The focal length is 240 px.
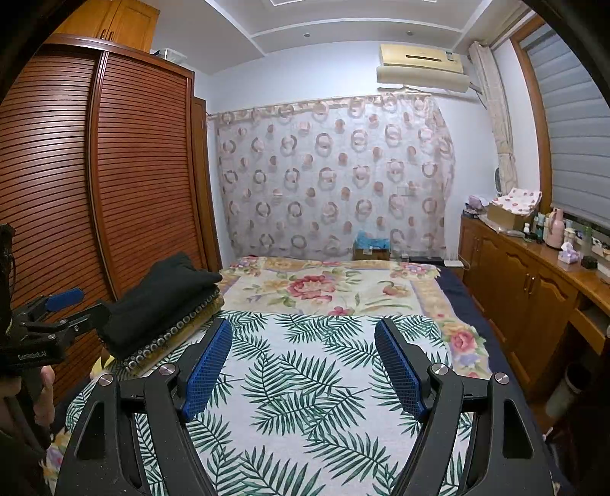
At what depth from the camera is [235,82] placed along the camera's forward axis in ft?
6.04

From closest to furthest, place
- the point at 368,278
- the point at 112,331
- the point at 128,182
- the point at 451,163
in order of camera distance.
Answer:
the point at 112,331 → the point at 128,182 → the point at 368,278 → the point at 451,163

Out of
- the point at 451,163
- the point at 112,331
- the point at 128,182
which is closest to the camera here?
the point at 112,331

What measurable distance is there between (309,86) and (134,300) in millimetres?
2197

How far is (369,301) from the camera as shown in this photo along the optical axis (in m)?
1.03

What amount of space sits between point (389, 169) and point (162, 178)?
1.70 m

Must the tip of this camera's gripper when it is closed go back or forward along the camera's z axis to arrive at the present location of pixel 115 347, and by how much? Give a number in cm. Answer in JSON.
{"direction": "forward", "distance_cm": 14.8}

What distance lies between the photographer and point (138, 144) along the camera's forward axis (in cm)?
77.8

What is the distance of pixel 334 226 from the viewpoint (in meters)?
2.09

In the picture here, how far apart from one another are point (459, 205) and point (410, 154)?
0.63 m

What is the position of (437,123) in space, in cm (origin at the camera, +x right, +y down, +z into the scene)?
(116.7, -122.3, 157.3)

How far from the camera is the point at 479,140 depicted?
1.50 metres

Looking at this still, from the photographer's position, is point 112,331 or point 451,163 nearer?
point 112,331

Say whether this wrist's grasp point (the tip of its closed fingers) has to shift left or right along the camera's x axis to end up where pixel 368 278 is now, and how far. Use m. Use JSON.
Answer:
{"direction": "right", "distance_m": 0.350}

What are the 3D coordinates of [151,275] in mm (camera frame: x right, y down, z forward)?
(-314, 23, 432)

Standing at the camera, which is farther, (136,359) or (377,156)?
(377,156)

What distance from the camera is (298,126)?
1869 mm

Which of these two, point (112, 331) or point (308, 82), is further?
point (308, 82)

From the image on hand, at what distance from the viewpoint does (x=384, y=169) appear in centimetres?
183.8

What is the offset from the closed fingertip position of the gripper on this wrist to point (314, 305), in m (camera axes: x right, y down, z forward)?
(0.052, 0.142, 0.900)

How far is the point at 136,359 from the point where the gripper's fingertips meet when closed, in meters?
0.33

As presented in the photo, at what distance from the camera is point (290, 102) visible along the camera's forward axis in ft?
5.93

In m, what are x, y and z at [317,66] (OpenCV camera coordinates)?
(0.141, -1.807, 1.647)

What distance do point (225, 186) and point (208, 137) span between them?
56.3 cm

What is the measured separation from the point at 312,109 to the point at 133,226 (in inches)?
68.31

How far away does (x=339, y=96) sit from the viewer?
1.71m

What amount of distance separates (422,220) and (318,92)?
4.773 feet
